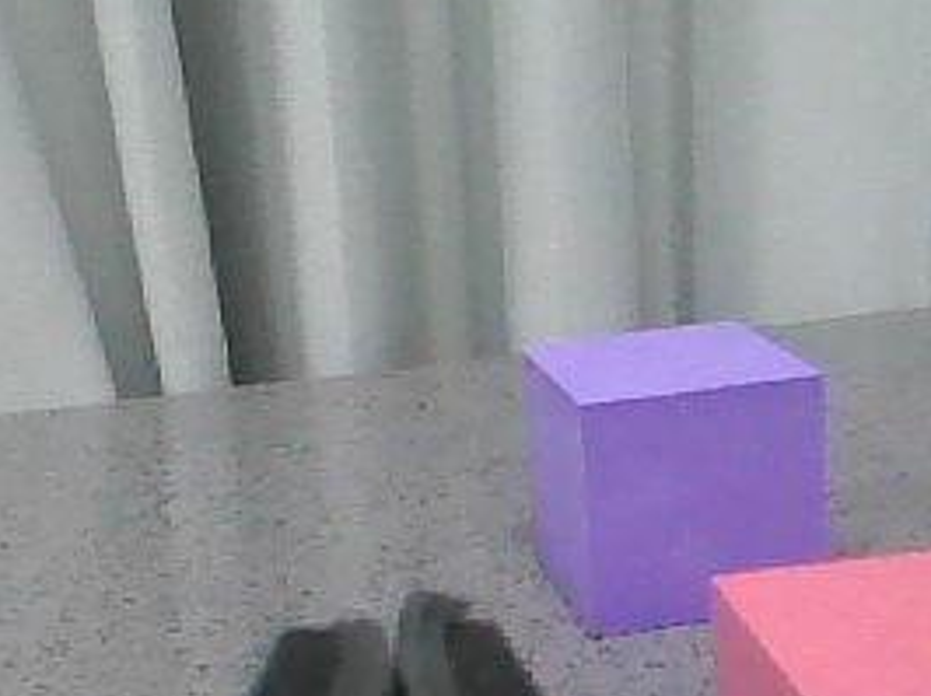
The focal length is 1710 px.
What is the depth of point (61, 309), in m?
0.665
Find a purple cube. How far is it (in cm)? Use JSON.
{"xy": [673, 435], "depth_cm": 41.0}
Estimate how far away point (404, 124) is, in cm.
68.6
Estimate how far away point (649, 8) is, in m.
0.688
